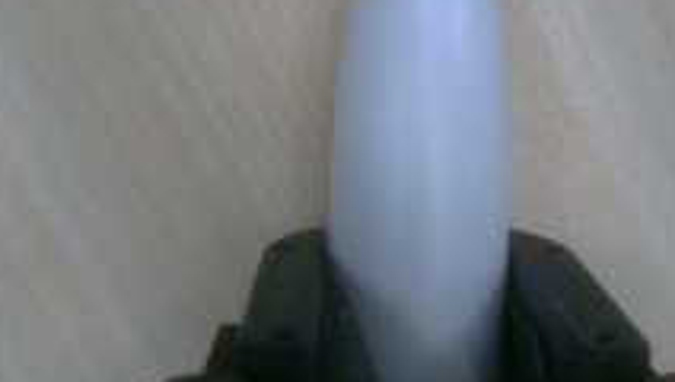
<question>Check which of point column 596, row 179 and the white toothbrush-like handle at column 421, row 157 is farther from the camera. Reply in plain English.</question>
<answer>Point column 596, row 179, by depth.</answer>
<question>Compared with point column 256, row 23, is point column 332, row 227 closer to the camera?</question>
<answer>Yes.</answer>
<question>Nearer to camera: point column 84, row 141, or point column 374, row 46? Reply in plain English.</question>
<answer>I'd say point column 374, row 46.</answer>
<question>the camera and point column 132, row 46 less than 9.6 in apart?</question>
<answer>Yes.</answer>
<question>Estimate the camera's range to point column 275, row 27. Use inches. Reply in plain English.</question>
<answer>4.3 in or so.</answer>
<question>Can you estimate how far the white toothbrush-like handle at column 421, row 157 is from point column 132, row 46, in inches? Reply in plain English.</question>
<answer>roughly 2.2 in</answer>
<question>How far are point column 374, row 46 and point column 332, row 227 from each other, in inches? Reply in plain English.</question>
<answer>That's roughly 0.9 in.</answer>
